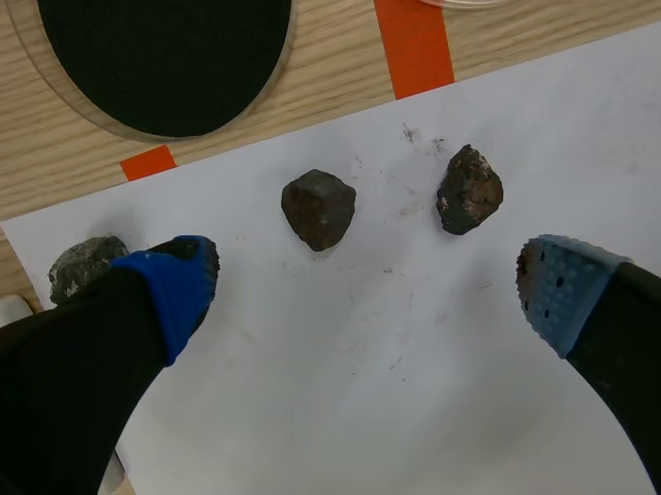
[request] Tell me how far into the scene the point at [49, 157] sits, measured from the camera.
a: 22.0 centimeters
b: 15.0 centimeters
c: 32.3 centimeters
[reply] b
[request] Tell me how far into the scene the point at [462, 260] sits, measured from the camera.
a: 6.4 centimeters
b: 4.1 centimeters
c: 15.1 centimeters
d: 9.8 centimeters
[reply] c
[request] Tell me how far into the scene the point at [174, 67] sits, measured from the camera.
a: 6.9 centimeters
b: 26.1 centimeters
c: 3.6 centimeters
d: 13.4 centimeters
[reply] d
[request] Tell me how far into the scene the point at [223, 351] sits, measured from the camera.
a: 17.0 centimeters
b: 34.2 centimeters
[reply] a
[request] Tell me how far into the scene the point at [278, 210] sits, measured from the camera.
a: 33.6 centimeters
b: 50.3 centimeters
c: 22.5 centimeters
d: 15.0 centimeters
[reply] d
